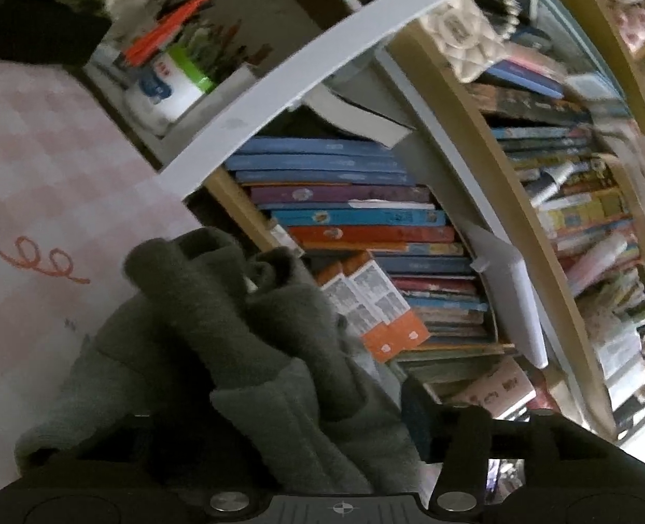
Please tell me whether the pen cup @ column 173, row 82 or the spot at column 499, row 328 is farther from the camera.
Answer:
spot at column 499, row 328
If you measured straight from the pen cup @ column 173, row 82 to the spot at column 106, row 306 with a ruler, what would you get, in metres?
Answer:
0.331
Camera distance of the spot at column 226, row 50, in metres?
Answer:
0.555
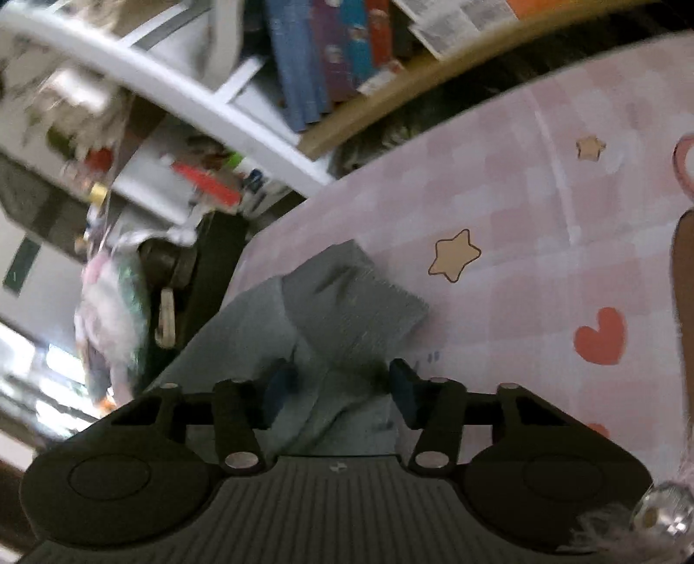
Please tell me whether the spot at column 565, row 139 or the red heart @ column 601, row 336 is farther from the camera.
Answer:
spot at column 565, row 139
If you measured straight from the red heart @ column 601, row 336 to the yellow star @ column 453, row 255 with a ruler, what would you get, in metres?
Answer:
0.101
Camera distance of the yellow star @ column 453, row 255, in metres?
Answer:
0.183
